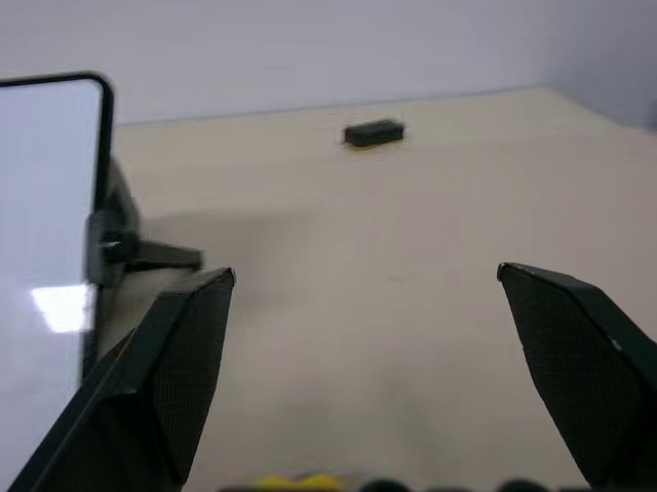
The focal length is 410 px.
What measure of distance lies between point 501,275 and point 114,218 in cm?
17.4

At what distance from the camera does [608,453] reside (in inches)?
2.57

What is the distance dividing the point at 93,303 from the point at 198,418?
0.412 ft

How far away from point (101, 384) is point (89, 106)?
204mm

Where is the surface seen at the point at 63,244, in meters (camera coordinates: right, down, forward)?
(-0.122, -0.001, 0.188)

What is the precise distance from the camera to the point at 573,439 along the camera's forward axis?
0.242ft

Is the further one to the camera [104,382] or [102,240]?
[102,240]

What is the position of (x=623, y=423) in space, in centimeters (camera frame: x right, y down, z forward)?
(4.7, 2.8, 6.2)

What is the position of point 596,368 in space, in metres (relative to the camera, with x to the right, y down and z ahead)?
(0.046, 0.021, 0.068)

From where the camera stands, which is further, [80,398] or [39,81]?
[39,81]

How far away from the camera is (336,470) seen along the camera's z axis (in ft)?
0.52

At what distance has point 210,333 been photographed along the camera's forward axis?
3.31 inches

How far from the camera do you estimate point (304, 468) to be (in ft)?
0.53

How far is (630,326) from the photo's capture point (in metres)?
0.07

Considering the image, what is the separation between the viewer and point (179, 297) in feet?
0.24

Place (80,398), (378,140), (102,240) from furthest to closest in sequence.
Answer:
(378,140) > (102,240) > (80,398)

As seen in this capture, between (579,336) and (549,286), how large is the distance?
0.038 ft

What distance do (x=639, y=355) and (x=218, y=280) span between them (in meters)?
0.08

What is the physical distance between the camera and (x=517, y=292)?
94 mm

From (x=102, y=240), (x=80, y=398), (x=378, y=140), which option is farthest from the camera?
(x=378, y=140)

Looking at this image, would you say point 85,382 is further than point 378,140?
No

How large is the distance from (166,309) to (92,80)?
0.20 meters

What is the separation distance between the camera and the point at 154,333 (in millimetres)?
66
